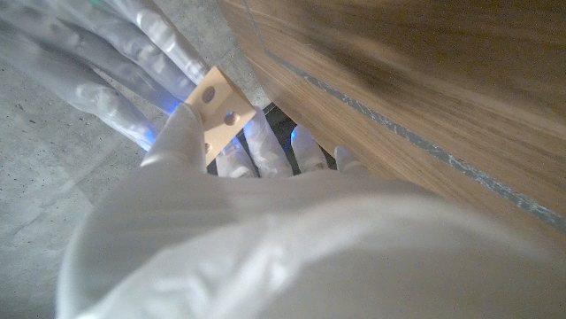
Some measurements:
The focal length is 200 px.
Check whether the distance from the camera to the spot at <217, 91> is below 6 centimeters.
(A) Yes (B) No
B
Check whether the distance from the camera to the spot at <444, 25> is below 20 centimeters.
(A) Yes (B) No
A
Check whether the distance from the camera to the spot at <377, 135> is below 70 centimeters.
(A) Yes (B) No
A
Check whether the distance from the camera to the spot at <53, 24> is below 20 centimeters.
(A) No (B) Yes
B
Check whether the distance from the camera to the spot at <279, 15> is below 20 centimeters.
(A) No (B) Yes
A
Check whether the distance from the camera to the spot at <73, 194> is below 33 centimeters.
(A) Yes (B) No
B
